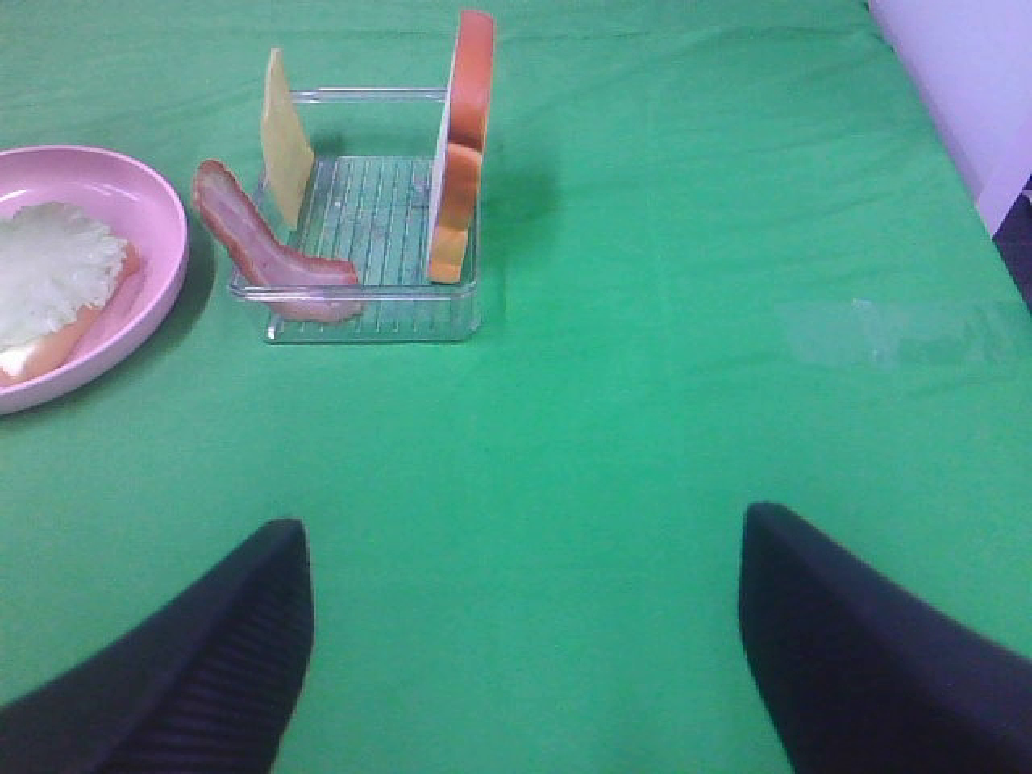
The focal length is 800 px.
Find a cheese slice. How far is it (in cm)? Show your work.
Location: (287, 153)
Edge pixels: (271, 51), (298, 213)
Size in pixels = sqrt((298 - 271)^2 + (213 - 51)^2) = 164 px
Physical size ≈ 9.9 cm
Distance from the camera = focal length * physical size / size in pixels = 800 * 9.9 / 164 = 48.3 cm
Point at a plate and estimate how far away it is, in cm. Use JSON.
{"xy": [120, 192], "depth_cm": 52.6}
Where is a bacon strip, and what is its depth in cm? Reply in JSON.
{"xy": [270, 265], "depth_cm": 44.8}
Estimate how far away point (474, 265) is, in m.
0.47
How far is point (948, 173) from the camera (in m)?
0.56
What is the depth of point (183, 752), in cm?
7.6
